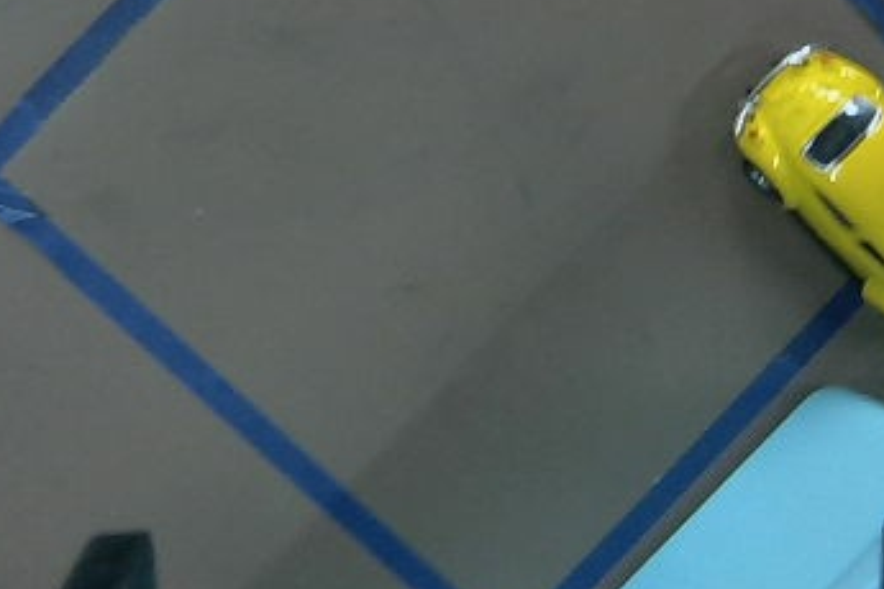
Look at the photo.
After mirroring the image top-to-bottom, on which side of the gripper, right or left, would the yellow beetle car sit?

right

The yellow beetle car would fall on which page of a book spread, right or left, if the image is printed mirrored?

left

